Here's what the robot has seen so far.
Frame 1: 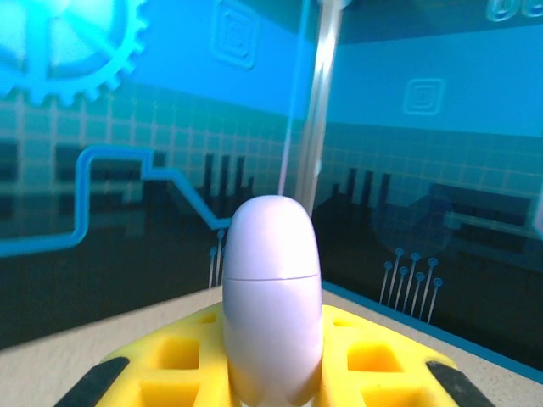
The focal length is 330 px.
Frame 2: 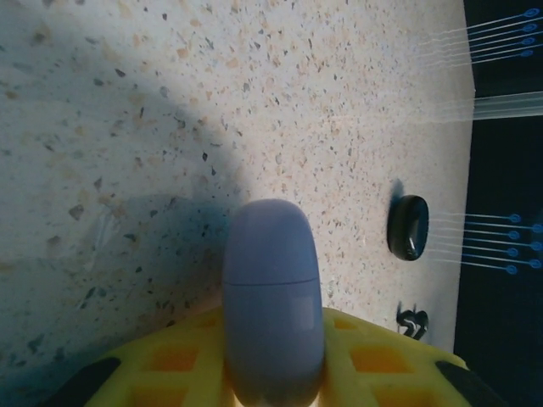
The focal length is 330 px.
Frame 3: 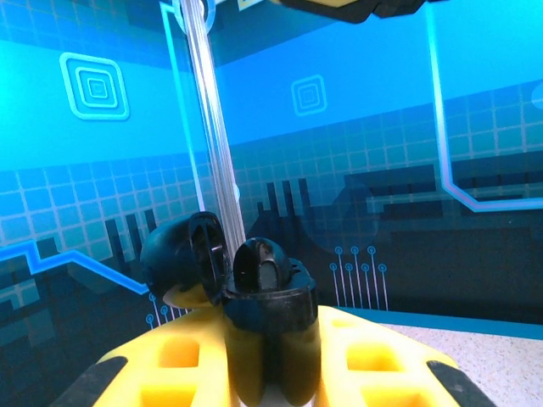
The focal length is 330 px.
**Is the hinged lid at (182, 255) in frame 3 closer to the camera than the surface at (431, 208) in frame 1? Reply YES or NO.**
YES.

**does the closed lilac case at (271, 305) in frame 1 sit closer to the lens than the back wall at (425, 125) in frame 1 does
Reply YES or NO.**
YES.

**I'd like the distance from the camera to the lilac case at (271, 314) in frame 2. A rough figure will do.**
2 inches.

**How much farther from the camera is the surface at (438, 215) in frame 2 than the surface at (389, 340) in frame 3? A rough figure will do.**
14 inches.

